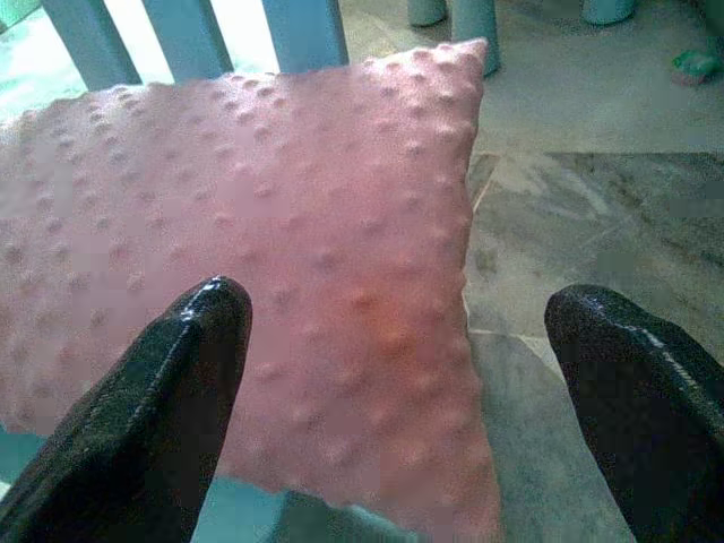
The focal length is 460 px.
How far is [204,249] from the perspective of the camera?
0.171 meters

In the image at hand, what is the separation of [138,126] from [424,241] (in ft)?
0.556

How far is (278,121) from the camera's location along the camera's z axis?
215mm

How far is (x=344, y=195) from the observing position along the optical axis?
0.176m

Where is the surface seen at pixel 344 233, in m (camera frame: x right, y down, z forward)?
(-0.006, -0.013, 0.166)

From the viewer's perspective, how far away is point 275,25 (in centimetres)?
27.9

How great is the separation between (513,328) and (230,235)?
0.445 metres

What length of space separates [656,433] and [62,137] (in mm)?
287

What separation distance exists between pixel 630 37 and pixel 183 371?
1.015 metres

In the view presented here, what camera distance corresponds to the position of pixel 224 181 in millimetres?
192

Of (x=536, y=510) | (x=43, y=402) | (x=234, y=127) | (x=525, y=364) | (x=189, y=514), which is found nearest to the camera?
(x=189, y=514)

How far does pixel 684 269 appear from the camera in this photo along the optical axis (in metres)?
0.534

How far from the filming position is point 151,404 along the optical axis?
0.199 feet

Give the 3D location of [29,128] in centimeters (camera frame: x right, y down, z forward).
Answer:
(-19.2, -8.2, 26.7)

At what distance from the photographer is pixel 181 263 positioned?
0.169m

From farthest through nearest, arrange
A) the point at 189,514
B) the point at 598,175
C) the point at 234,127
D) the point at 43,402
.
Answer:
the point at 598,175, the point at 234,127, the point at 43,402, the point at 189,514

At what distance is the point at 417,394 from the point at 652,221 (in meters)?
0.574

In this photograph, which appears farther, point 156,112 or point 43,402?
point 156,112

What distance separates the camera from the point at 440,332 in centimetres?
15.5

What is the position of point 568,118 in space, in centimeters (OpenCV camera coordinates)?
(33.9, -24.8, 75.3)

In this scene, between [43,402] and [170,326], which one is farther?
[43,402]

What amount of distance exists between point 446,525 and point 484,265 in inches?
19.72

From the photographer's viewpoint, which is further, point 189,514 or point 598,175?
point 598,175
